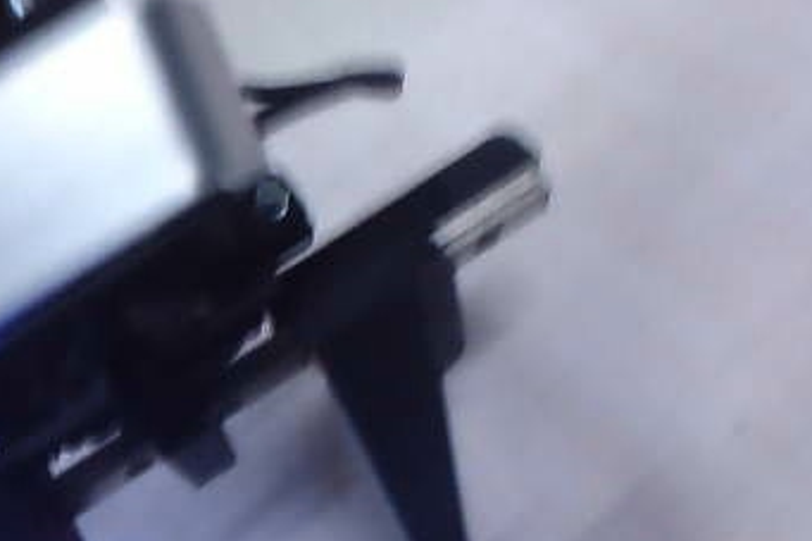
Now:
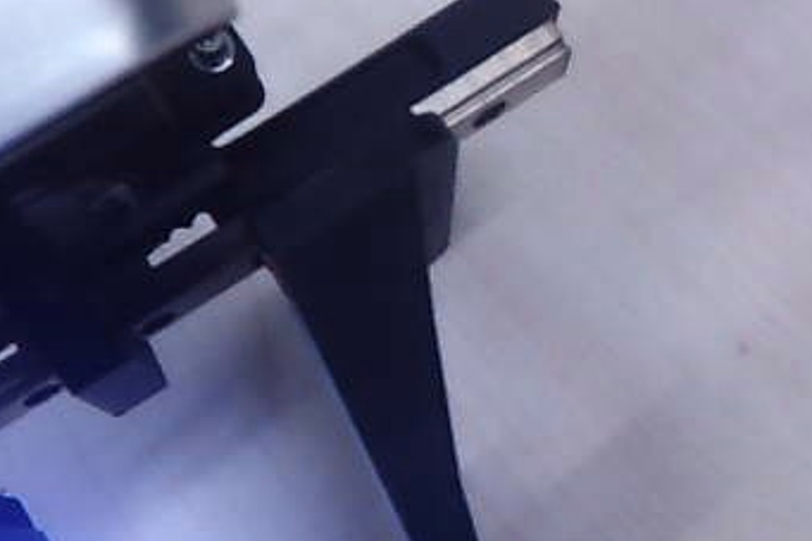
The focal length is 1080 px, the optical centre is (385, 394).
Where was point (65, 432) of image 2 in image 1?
[162, 514]
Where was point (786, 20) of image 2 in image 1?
[760, 151]
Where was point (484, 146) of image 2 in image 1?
[511, 264]
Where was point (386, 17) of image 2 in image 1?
[429, 165]
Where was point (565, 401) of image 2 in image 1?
[582, 472]
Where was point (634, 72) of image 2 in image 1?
[634, 199]
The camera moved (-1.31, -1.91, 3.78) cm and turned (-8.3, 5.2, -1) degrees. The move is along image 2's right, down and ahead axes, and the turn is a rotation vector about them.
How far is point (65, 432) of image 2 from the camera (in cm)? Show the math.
Same point in image 1: (162, 514)
Lens distortion: small
Corrected for the turn = (162, 514) rotated by (8.3, -5.2, 1) degrees = (58, 353)
Shift in y = 353 − 432 = -79 px
Pixels from centre = 353 − 394 = -41 px
Depth = (focal length × move down − pixels from centre × move ahead) / shift = (1080 × (-1.91) − (-41) × 3.78) / (-79) = (-2062.8 − (-154.98)) / (-79) = -1907.82 / (-79) = 24.1 cm
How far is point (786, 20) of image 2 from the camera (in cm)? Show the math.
Same point in image 1: (760, 151)
Lens distortion: small
Corrected for the turn = (760, 151) rotated by (8.3, -5.2, 1) degrees = (672, -5)
Shift in x = 672 − 786 = -114 px
Pixels from centre = 672 − 385 = 287 px
Depth = (focal length × move right − pixels from centre × move ahead) / shift = (1080 × (-1.31) − 287 × 3.78) / (-114) = (-1414.8 − 1084.86) / (-114) = -2499.66 / (-114) = 21.9 cm
